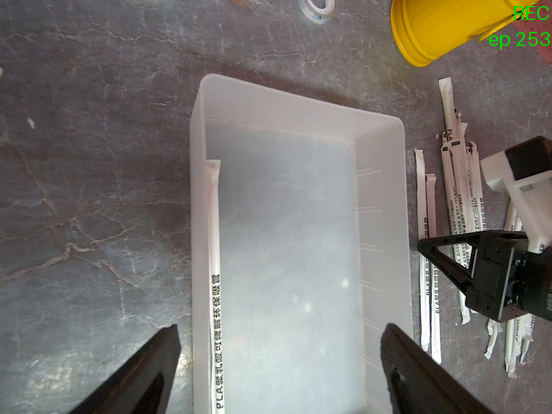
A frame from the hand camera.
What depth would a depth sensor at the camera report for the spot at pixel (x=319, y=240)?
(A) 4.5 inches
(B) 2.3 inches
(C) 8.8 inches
C
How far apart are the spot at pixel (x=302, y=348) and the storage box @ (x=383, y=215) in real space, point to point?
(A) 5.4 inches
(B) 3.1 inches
A
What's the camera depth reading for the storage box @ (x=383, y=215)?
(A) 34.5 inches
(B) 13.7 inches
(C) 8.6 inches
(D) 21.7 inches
C
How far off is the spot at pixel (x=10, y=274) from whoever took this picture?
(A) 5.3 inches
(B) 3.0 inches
A
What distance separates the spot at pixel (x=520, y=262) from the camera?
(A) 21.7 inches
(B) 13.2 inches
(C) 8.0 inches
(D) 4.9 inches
C
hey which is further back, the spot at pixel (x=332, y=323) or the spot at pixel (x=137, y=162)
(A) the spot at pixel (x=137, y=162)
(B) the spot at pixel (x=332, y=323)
B
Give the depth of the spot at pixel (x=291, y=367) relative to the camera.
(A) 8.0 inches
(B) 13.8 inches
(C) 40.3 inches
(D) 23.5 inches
A
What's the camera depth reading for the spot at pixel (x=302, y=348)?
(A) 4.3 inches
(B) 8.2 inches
B
